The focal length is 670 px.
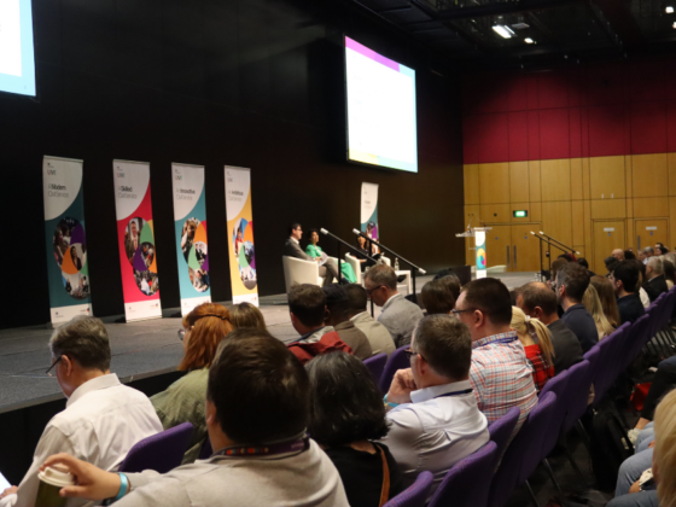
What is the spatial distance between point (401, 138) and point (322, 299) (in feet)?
34.0

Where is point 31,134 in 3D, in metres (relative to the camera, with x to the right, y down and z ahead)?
(-3.04, -1.18, 6.70)

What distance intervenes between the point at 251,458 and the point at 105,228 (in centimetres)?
691

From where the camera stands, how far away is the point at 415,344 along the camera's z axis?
84.8 inches

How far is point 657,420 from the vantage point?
122 centimetres

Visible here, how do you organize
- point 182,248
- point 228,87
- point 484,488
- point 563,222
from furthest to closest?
point 563,222 → point 228,87 → point 182,248 → point 484,488

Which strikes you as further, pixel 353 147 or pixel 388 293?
pixel 353 147

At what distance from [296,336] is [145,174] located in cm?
254

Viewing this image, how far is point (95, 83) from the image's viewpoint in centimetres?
744

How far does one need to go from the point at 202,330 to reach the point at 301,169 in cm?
865

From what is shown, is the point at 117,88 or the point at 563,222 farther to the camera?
the point at 563,222

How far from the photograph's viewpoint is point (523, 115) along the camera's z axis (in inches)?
671

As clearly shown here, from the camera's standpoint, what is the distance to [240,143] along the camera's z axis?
976 centimetres

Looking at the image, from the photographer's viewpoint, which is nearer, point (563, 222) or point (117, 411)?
point (117, 411)

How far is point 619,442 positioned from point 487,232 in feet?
47.3

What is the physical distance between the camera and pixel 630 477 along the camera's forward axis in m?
2.41

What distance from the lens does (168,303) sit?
8555mm

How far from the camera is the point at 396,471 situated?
66.9 inches

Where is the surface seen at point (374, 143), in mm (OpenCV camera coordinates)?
(681, -2042, 12398)

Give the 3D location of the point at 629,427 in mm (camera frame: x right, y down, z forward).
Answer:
(1980, 1185, 4530)

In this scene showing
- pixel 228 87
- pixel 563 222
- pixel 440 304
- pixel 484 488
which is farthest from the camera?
pixel 563 222

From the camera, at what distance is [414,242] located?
14.7 m

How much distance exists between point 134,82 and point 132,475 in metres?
7.27
